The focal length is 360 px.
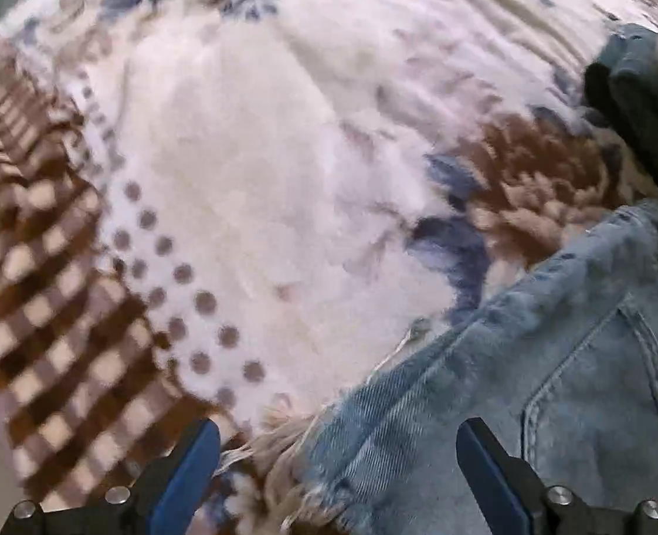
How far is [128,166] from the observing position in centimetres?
18.0

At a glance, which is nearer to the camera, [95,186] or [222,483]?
[222,483]

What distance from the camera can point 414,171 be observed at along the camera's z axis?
7.70 inches

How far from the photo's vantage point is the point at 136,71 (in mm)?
206

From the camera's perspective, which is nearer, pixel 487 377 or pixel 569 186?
pixel 487 377

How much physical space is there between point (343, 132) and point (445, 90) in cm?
8.3

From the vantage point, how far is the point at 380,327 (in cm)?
17.0

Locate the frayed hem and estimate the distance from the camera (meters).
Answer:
[336,493], 0.133 meters

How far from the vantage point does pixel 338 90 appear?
0.680 feet

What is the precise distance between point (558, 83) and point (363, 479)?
1.063ft

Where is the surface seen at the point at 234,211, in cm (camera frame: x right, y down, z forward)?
(-4.8, -2.9, 17.9)

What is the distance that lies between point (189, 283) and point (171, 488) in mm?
113

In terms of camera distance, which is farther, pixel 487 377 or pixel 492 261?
pixel 492 261

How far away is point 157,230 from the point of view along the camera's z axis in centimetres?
17.2

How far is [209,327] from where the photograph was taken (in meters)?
0.162

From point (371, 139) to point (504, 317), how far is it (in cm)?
12.0

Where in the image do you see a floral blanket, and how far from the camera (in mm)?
(275, 158), 190 mm

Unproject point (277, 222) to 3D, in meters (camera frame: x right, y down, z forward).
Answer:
(-0.026, -0.023, 0.180)

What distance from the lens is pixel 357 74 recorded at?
212 mm
